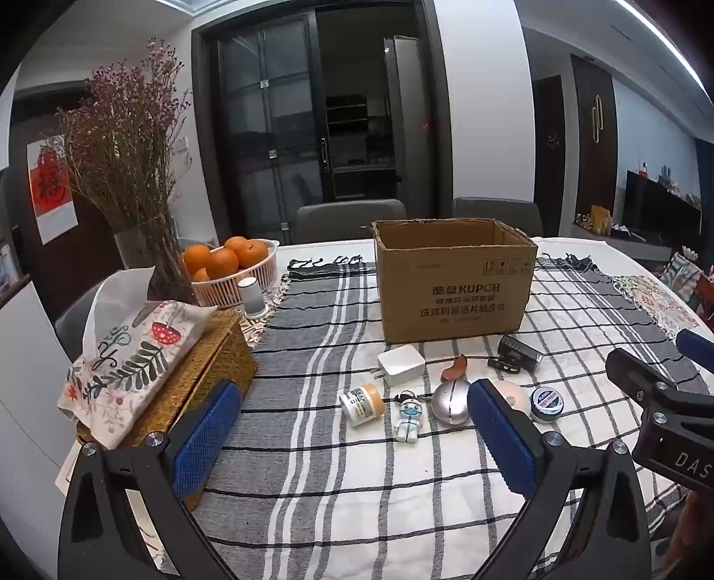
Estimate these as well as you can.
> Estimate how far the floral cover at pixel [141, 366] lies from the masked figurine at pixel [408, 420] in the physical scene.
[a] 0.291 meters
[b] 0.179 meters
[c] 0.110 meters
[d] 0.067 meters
[a]
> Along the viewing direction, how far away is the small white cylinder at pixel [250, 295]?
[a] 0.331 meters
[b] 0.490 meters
[b]
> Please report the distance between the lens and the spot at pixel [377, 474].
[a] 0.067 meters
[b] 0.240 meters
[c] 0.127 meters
[b]
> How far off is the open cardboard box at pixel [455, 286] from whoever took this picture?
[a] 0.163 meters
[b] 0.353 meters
[b]
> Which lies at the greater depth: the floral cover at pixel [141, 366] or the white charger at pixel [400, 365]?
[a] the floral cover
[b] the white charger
[b]
